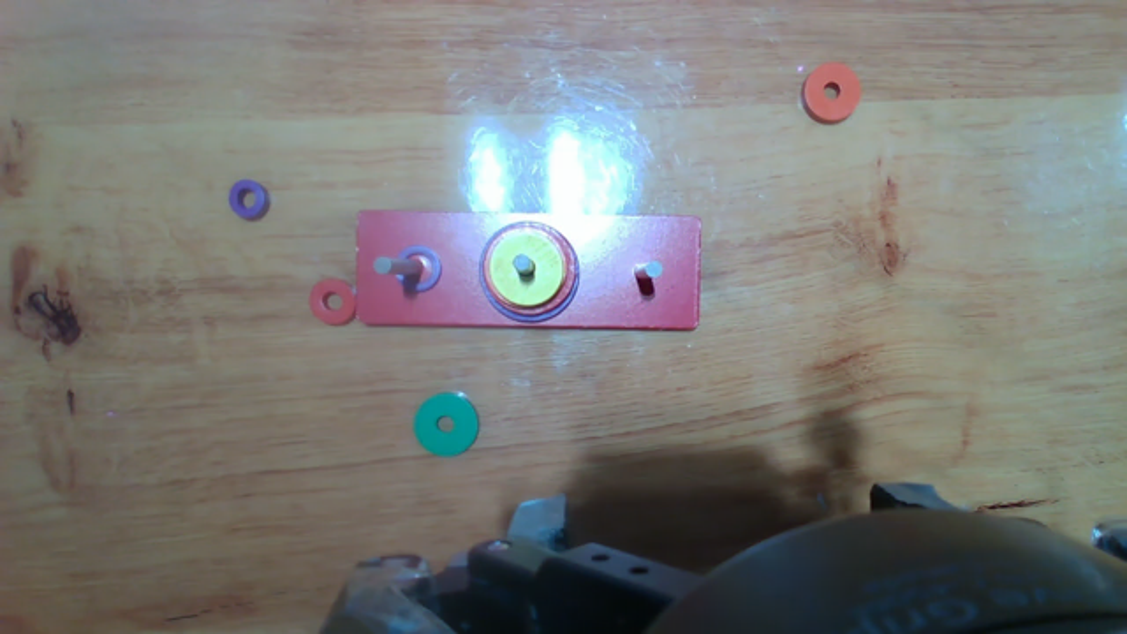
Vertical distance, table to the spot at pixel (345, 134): 0 mm
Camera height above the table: 426 mm
